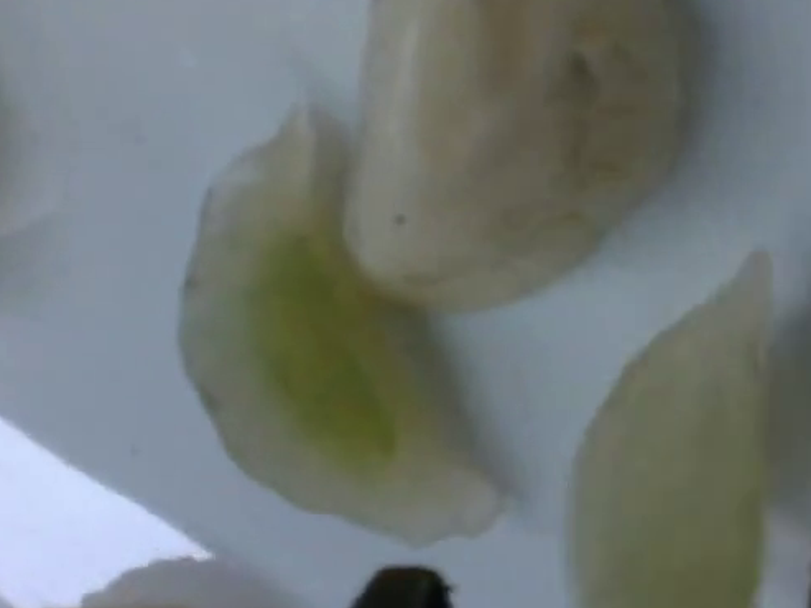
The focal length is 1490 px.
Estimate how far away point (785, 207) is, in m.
0.15
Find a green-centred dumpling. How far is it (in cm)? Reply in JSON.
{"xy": [305, 363], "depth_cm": 15.8}
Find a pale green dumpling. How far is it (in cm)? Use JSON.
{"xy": [675, 495], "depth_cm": 15.7}
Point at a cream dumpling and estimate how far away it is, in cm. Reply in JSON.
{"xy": [519, 35], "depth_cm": 14.5}
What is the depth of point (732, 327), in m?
0.15
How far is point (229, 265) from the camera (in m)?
0.16
